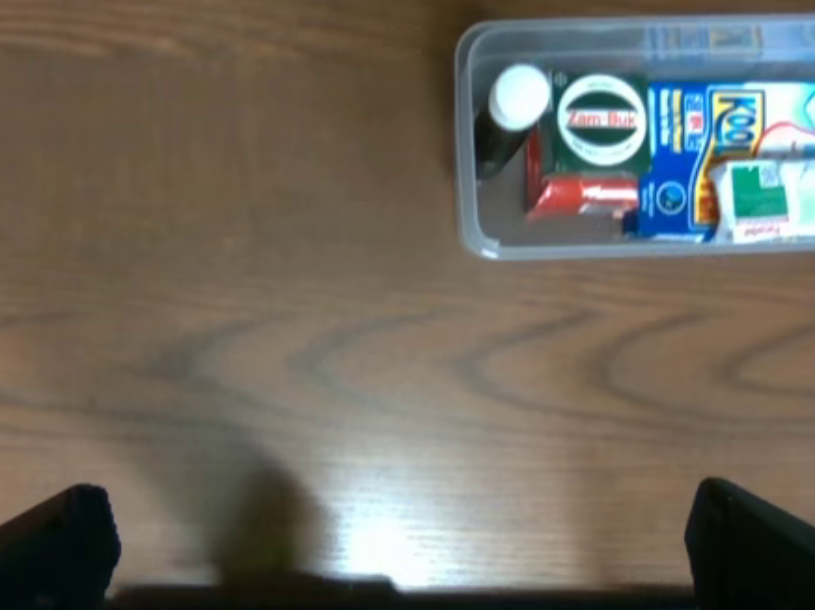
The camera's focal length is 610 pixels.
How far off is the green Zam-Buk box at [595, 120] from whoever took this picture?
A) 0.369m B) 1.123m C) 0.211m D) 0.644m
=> A) 0.369m
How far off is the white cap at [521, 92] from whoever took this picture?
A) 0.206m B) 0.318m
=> B) 0.318m
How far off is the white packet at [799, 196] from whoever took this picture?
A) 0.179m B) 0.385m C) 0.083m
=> B) 0.385m
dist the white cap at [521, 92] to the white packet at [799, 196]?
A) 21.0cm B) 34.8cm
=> A) 21.0cm
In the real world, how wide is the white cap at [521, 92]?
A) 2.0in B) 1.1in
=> B) 1.1in
